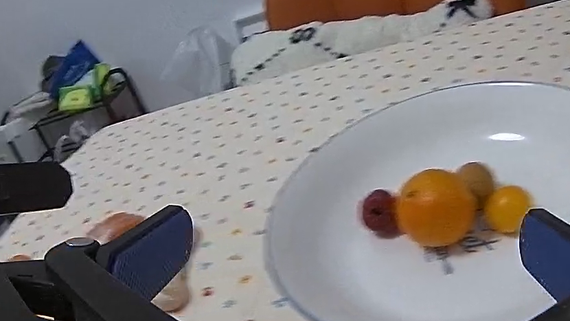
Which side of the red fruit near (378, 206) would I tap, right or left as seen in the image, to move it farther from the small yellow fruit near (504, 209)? Right
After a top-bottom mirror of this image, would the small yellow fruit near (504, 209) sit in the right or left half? Right
